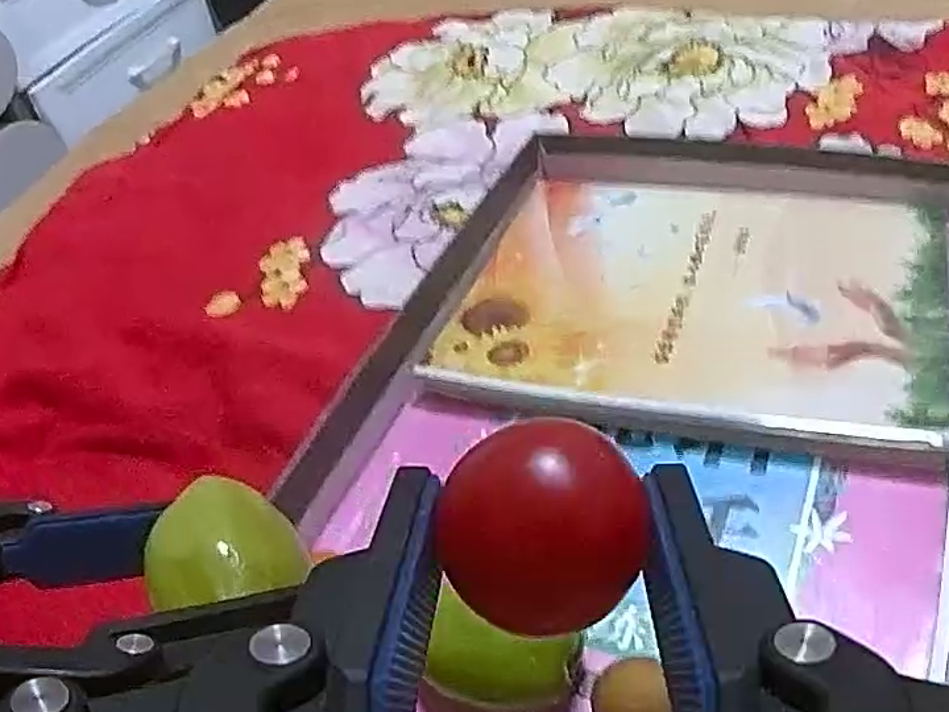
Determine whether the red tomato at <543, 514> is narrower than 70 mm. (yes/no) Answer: yes
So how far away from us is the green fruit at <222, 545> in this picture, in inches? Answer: about 6.3 in
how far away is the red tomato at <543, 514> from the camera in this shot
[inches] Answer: about 4.0 in
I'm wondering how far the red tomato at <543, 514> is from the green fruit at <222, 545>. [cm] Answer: about 9.6 cm
